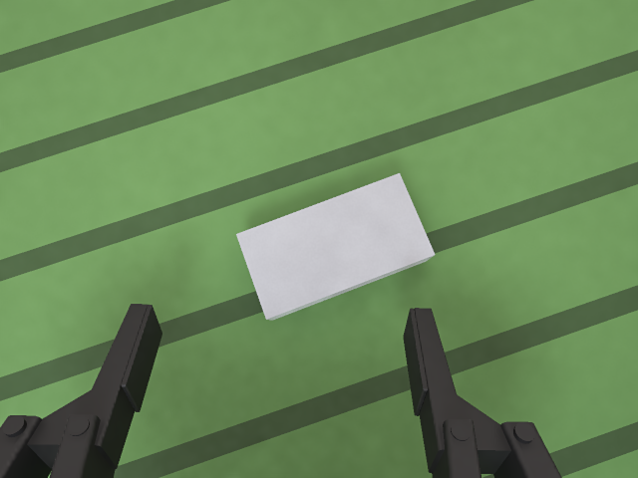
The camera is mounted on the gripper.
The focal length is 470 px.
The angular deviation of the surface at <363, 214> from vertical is 90°.
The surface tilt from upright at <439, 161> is 90°.
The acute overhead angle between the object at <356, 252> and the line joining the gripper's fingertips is 22°.
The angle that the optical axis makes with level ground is 79°.
